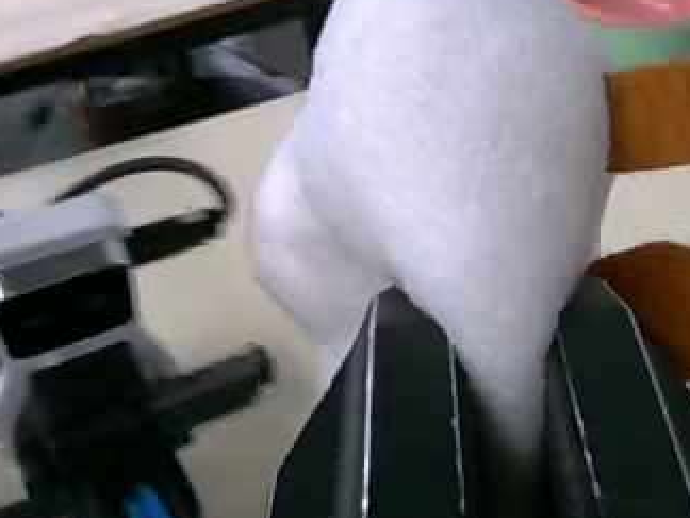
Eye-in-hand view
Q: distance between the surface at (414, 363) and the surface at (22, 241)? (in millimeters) About 229 mm.
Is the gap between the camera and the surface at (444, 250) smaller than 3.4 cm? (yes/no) No.
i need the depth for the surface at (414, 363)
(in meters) About 0.069 m.
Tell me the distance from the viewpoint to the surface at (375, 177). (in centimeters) About 8.5 cm.
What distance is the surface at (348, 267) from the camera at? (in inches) About 4.0 in.
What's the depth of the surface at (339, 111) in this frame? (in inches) About 3.5 in.
